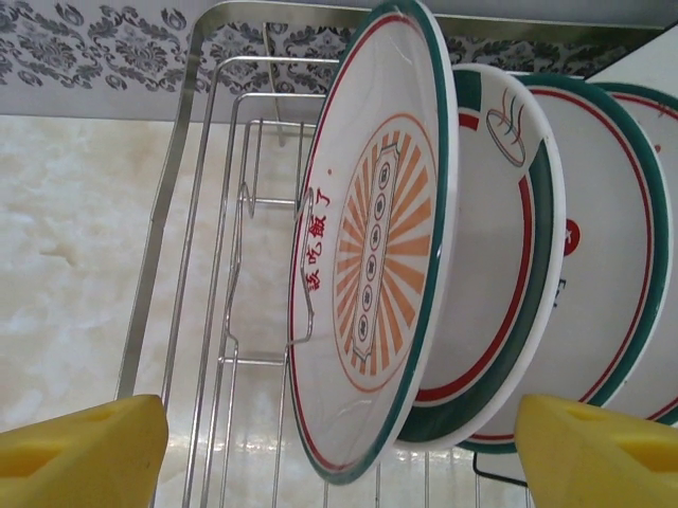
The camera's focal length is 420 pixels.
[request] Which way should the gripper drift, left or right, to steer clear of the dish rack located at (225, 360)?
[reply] right
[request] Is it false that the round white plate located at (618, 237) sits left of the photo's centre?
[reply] yes
